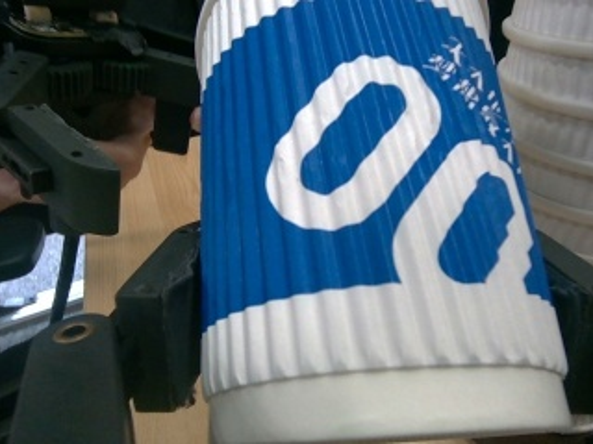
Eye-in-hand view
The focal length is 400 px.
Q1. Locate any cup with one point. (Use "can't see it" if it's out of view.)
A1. (371, 230)

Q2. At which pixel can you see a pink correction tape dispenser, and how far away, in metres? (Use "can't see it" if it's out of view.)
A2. can't see it

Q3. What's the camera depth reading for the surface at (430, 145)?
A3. 0.061 m.

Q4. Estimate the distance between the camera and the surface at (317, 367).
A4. Close to 0.053 m.

